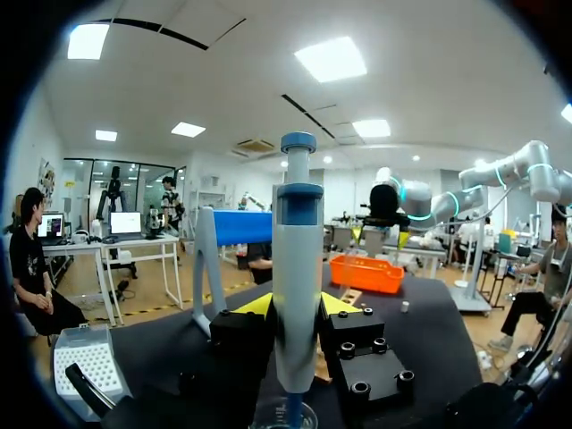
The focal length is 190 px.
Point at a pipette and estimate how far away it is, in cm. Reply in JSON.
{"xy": [297, 296], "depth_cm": 8.0}
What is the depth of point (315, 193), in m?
0.081
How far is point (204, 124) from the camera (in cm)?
295.2
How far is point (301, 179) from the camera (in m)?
0.086
